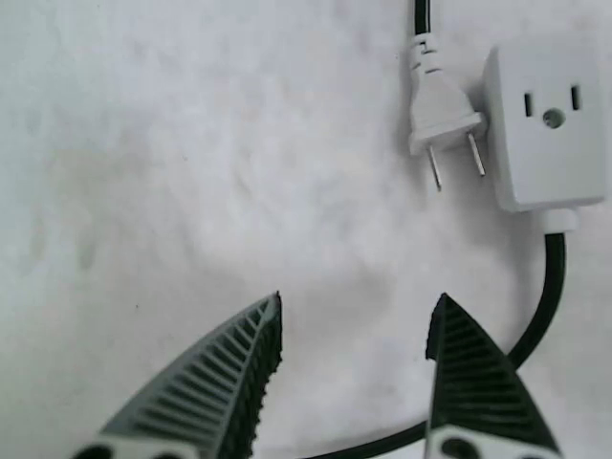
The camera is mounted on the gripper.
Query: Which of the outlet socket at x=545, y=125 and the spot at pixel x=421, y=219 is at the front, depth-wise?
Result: outlet socket at x=545, y=125
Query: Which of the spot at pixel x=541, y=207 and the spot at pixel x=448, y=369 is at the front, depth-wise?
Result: spot at pixel x=448, y=369
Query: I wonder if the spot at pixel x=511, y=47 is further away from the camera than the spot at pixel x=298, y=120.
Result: nope
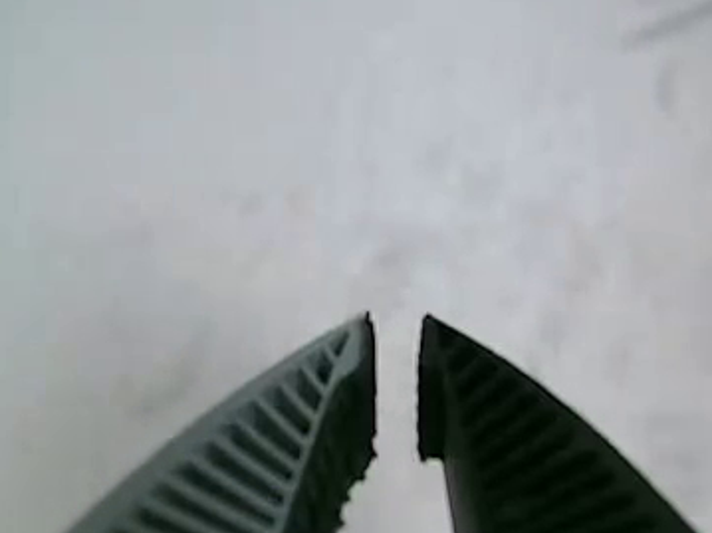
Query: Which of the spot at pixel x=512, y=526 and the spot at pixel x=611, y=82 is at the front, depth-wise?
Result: spot at pixel x=512, y=526
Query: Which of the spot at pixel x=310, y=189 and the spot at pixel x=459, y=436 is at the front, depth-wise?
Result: spot at pixel x=459, y=436
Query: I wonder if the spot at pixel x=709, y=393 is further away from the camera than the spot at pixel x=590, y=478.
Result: yep
